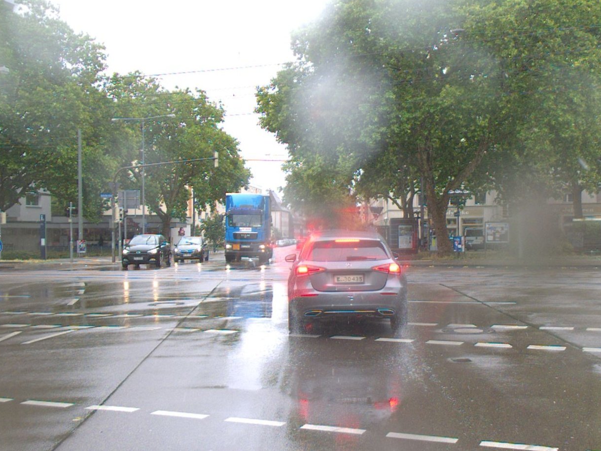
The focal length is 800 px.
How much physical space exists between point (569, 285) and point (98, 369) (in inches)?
526

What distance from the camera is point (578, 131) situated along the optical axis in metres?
44.1

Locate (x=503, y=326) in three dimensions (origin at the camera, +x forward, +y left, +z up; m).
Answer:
(11.98, -3.08, -1.47)

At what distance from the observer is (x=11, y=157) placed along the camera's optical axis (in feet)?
204

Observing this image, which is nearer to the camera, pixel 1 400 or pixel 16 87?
pixel 1 400

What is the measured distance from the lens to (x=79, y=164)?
5912 cm

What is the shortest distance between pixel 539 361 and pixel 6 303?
1300 inches

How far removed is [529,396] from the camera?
715cm

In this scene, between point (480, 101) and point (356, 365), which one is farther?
point (480, 101)

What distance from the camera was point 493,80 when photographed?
147ft

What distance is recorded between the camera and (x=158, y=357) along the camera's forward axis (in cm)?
970

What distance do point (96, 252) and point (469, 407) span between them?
2941 inches

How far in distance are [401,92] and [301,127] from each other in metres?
9.20

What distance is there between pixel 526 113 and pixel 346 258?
109 ft

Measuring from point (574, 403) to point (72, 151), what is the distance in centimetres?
5910

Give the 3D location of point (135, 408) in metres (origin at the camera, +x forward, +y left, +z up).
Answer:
(6.93, 1.43, -1.51)

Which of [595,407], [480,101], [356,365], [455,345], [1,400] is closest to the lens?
[595,407]

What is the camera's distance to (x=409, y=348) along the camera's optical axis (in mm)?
10640

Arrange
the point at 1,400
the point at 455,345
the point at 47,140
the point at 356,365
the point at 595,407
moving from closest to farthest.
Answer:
the point at 595,407
the point at 1,400
the point at 356,365
the point at 455,345
the point at 47,140

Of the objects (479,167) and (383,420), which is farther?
(479,167)

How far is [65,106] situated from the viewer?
62.6 metres

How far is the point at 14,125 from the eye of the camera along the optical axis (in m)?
60.4

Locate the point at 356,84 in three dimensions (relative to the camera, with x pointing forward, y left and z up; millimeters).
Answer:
(42308, -2953, 7119)
